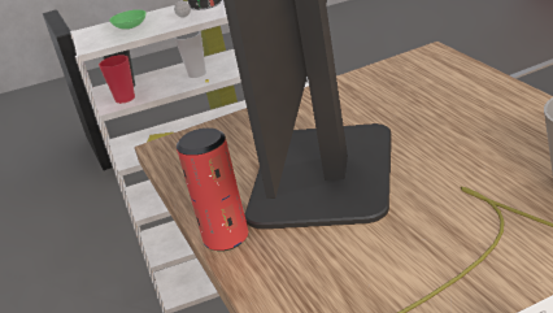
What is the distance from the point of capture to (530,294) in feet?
2.216

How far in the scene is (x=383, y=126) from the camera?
981 millimetres

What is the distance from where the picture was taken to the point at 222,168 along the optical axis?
30.28 inches

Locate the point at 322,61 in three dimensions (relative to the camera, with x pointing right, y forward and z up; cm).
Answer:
(5.1, 80.9, 10.5)

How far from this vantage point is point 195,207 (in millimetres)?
796

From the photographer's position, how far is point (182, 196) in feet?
3.068

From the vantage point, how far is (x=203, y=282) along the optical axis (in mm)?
2176

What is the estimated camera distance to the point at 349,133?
3.220ft

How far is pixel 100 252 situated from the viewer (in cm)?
243.3

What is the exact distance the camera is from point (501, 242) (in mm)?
747

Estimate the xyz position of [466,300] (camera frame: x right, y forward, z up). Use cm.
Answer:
(18.1, 68.3, -13.7)

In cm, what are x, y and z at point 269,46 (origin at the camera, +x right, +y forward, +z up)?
(-0.6, 64.5, 9.7)
